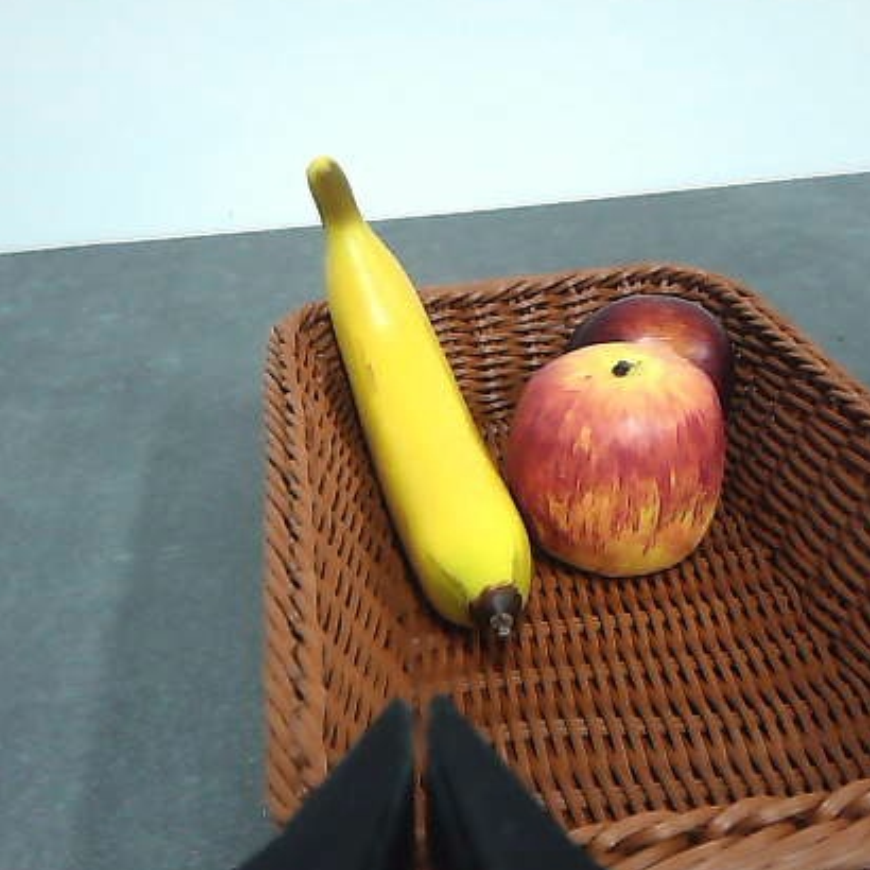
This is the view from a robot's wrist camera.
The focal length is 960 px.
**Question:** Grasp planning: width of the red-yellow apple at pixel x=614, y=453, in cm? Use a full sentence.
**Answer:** A grasp on the red-yellow apple at pixel x=614, y=453 requires a jaw opening of about 6.8 cm.

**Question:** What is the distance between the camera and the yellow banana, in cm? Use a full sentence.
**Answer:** Along the camera's viewing axis, the yellow banana is 28.5 cm out.

